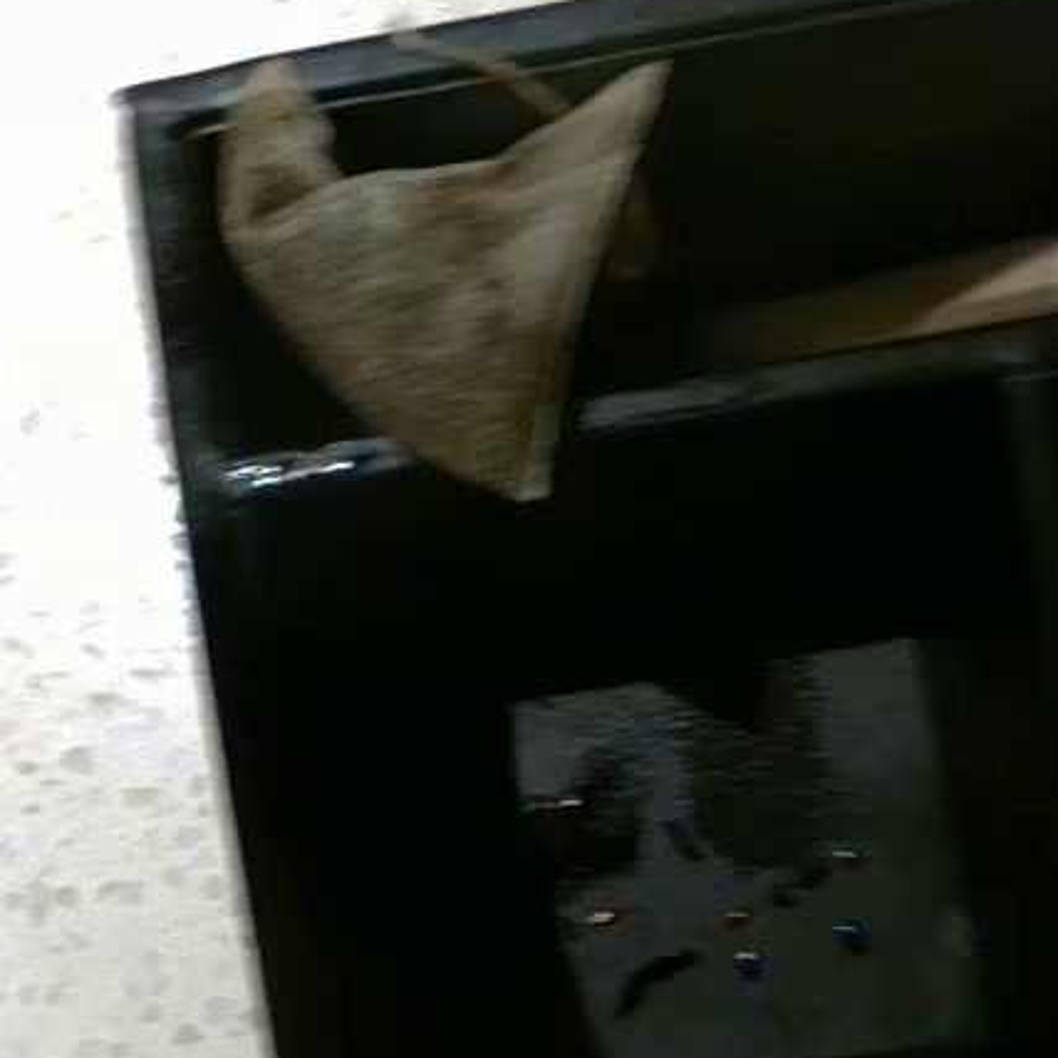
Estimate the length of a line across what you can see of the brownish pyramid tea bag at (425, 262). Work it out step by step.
Real size ≈ 3.4 cm
Endpoints: (224, 240), (599, 282)
Size in the image = √((599 − 224)² + (282 − 240)²) = 377 px
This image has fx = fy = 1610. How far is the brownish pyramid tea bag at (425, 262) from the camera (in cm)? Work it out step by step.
Depth = focal length × real size / size in the image = 1610 × 3.4 / 377 = 14.5 cm
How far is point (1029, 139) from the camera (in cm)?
16.5
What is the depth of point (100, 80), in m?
0.26
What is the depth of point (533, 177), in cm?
14.2
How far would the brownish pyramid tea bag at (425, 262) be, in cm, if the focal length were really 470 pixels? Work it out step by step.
Depth = focal length × real size / size in the image = 470 × 3.4 / 377 = 4.2 cm
